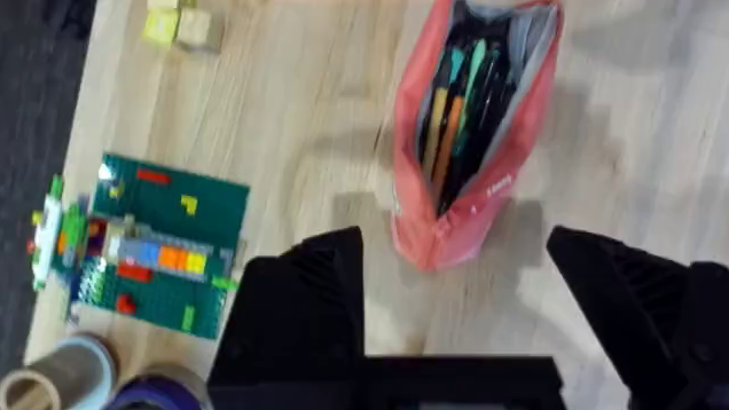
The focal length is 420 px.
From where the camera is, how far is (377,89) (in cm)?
39.4

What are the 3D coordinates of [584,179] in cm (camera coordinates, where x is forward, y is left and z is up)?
(37.3, -19.5, 2.3)

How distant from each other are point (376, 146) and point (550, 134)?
0.157 metres

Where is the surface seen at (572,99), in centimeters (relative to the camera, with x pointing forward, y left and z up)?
(37.3, -18.5, 9.4)

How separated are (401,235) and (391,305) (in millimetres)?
79

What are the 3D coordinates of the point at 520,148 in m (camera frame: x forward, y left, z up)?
(0.299, -0.112, 0.040)

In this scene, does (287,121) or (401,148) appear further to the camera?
(287,121)

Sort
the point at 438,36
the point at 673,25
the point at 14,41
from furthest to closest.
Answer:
the point at 14,41 → the point at 673,25 → the point at 438,36

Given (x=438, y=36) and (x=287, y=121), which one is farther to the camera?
(x=287, y=121)

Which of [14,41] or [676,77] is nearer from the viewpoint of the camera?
[676,77]

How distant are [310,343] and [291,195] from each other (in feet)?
0.960

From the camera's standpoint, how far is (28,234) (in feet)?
4.604

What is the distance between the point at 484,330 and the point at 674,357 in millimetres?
255

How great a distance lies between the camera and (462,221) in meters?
0.296

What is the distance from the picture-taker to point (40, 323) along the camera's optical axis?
1.444 feet

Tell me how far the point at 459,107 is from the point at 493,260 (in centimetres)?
14.3

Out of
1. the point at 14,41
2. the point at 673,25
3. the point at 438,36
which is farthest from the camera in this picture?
the point at 14,41

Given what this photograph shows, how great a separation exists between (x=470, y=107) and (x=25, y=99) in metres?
1.653

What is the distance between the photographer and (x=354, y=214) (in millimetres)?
399

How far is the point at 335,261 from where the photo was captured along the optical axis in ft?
0.552

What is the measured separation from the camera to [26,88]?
1.407 meters

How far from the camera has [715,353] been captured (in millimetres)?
134

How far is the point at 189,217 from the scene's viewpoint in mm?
415
